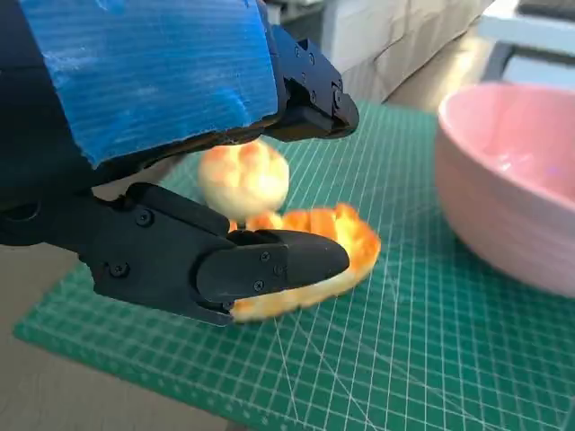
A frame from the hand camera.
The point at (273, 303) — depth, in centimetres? ~20.0 centimetres
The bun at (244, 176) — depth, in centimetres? ~25.8 centimetres
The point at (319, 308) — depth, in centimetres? ~22.3 centimetres
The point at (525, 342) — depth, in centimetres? ~21.5 centimetres
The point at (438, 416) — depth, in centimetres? ~17.9 centimetres
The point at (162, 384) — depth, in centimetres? ~18.0 centimetres
